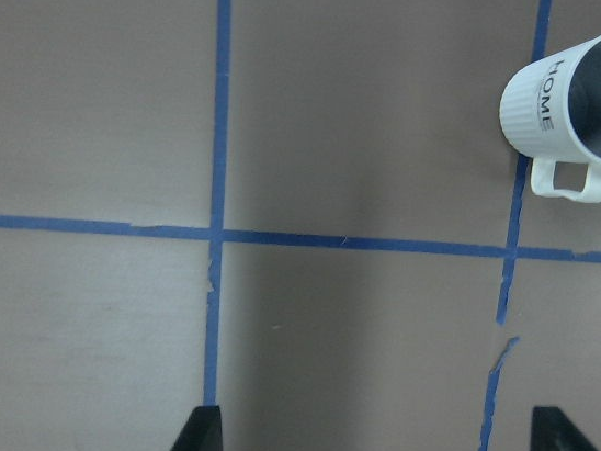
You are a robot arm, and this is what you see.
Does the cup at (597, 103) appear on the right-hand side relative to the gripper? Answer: yes
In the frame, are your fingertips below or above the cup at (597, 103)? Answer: below
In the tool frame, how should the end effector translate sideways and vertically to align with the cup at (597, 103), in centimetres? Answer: 19 right, 13 up
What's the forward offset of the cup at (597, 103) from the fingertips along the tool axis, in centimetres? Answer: 26
